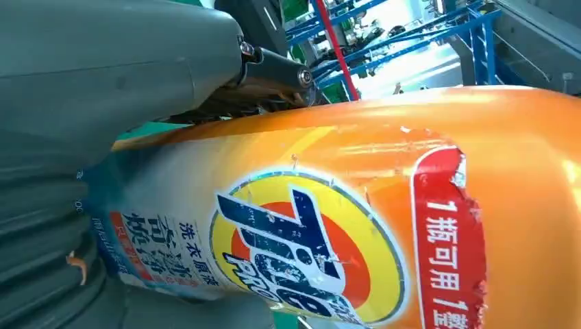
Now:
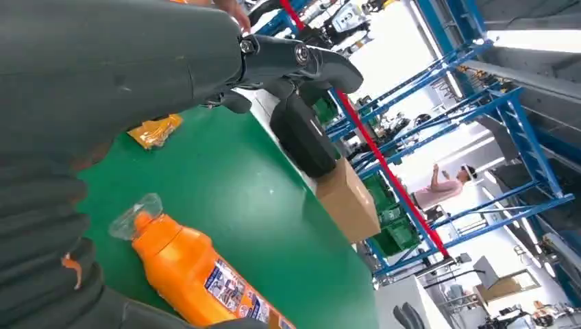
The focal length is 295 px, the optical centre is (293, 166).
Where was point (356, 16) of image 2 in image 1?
out of view
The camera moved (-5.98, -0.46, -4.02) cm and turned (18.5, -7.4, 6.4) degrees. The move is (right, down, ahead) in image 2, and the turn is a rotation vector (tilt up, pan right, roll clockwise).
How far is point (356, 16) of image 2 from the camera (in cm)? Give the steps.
Same point in image 1: out of view, so can't triangulate
Estimated depth ≈ 284.4 cm
